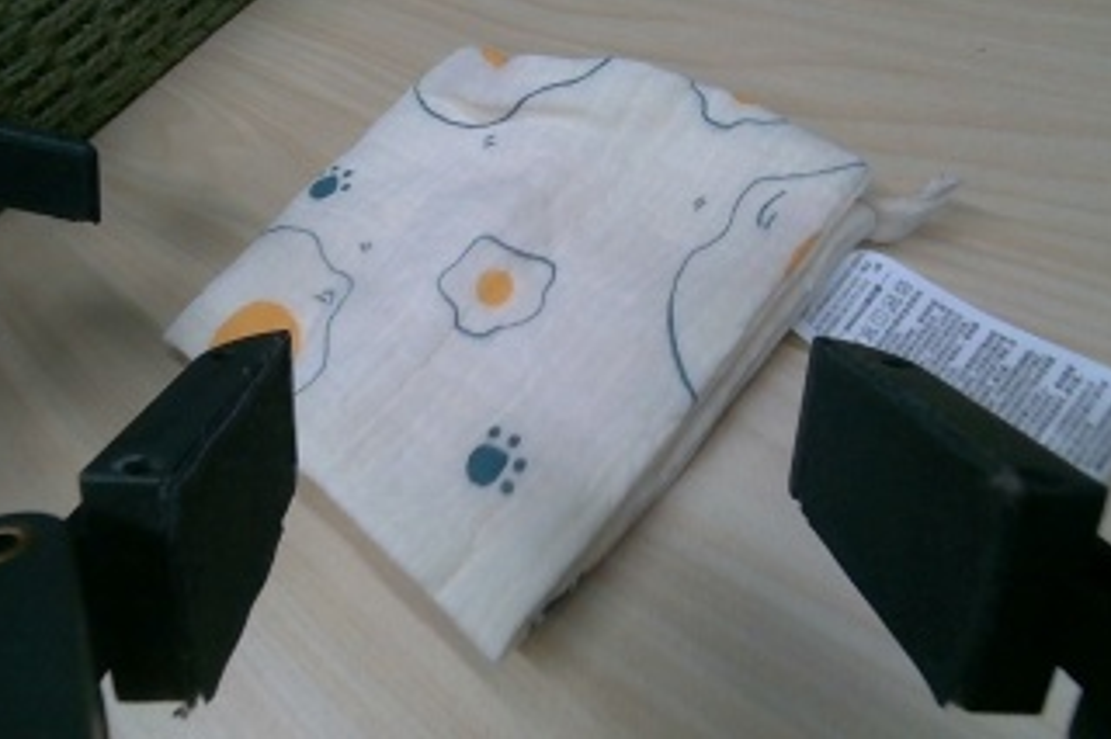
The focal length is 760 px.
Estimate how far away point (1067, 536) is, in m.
0.064
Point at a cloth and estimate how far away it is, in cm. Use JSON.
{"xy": [519, 324], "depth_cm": 19.2}
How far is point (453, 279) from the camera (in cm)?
20.2
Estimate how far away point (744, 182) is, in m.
0.190
